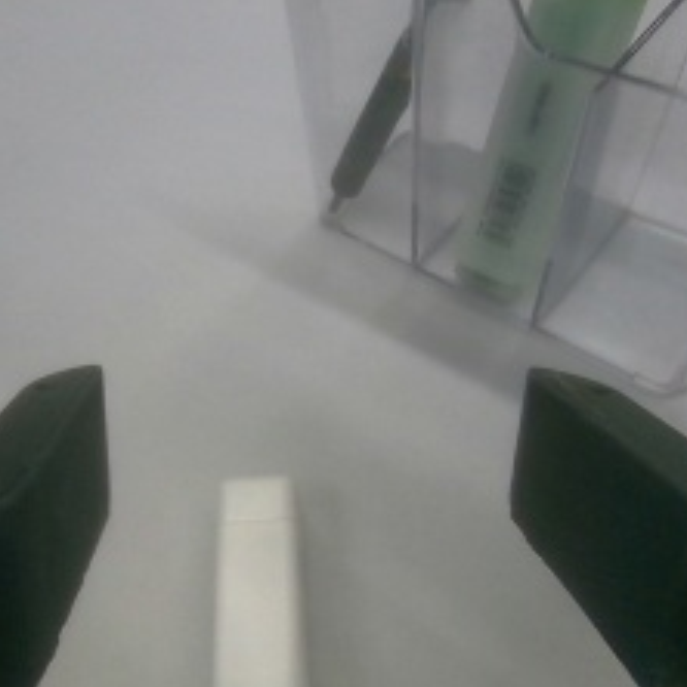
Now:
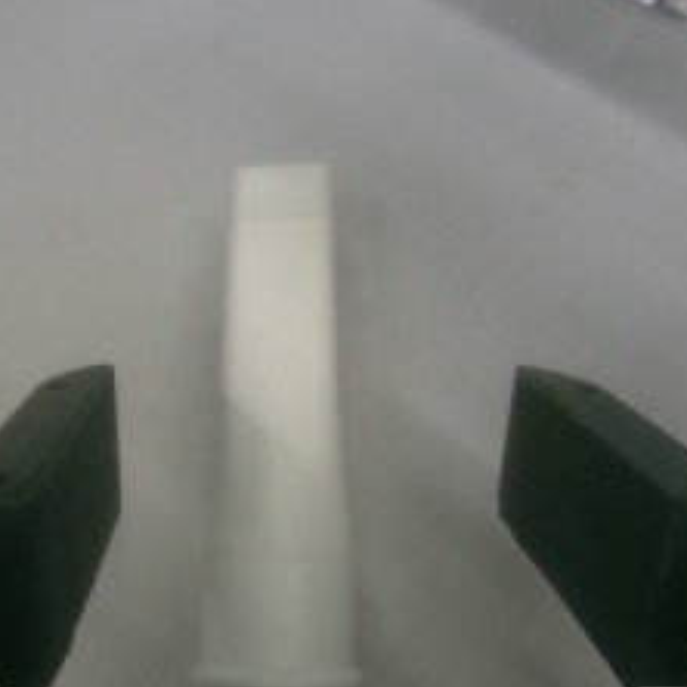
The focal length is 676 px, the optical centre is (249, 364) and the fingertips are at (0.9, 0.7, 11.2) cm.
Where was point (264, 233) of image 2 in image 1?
[244, 534]
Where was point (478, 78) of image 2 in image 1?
[405, 388]
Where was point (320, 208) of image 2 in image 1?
[285, 512]
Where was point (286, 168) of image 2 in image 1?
[258, 480]
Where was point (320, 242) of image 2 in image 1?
[286, 539]
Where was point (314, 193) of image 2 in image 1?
[280, 500]
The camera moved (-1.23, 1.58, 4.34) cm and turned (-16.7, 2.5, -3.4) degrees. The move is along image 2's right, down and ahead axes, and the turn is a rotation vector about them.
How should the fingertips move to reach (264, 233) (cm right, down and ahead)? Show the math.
In image 1: (244, 534)
Lens distortion: small
Corrected for the turn = (244, 534) rotated by (16.7, -2.5, 3.4) degrees = (211, 332)
Disparity in y = 332 - 233 = 99 px
Pixels from centre = 332 - 364 = -32 px
Depth = (focal length × move down - pixels from centre × move ahead) / disparity = (676 × 1.58 - (-32) × 4.34) / 99 = (1068.08 - (-138.88)) / 99 = 1206.96 / 99 = 12.2 cm
Right of the camera = (x - centre x) × depth / focal length = (264 - 249) × 12.2 / 676 = 0.3 cm
Down from the camera = (y - centre y) × depth / focal length = (233 - 364) × 12.2 / 676 = -2.4 cm
From the fingertips = (right, down, depth) - fingertips = (0.3, -2.4, 12.2) - (0.9, 0.7, 11.2) = (-0.6, -3.1, 1.0) cm
Between the fingers? no
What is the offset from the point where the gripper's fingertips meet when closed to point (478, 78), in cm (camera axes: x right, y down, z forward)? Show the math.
In image 1: (405, 388)
Lens distortion: small
Corrected for the turn = (405, 388) rotated by (16.7, -2.5, 3.4) degrees = (383, 197)
Disparity in y = 197 - 78 = 119 px
Pixels from centre = 197 - 364 = -167 px
Depth = (focal length × move down - pixels from centre × move ahead) / disparity = (676 × 1.58 - (-167) × 4.34) / 119 = (1068.08 - (-724.78)) / 119 = 1792.86 / 119 = 15.1 cm
Right of the camera = (x - centre x) × depth / focal length = (478 - 249) × 15.1 / 676 = 5.1 cm
Down from the camera = (y - centre y) × depth / focal length = (78 - 364) × 15.1 / 676 = -6.4 cm
From the fingertips = (right, down, depth) - fingertips = (5.1, -6.4, 15.1) - (0.9, 0.7, 11.2) = (4.2, -7.1, 3.9) cm
Between the fingers? no
